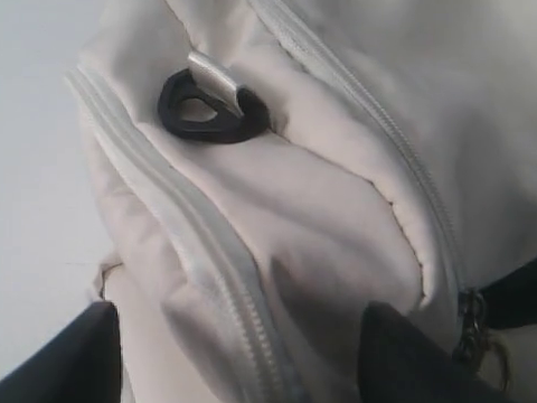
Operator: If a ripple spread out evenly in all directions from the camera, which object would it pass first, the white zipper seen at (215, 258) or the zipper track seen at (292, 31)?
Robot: the white zipper
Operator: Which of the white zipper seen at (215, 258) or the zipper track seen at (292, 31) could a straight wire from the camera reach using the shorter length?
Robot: the white zipper
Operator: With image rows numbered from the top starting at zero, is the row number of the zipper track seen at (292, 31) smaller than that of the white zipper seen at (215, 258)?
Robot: yes
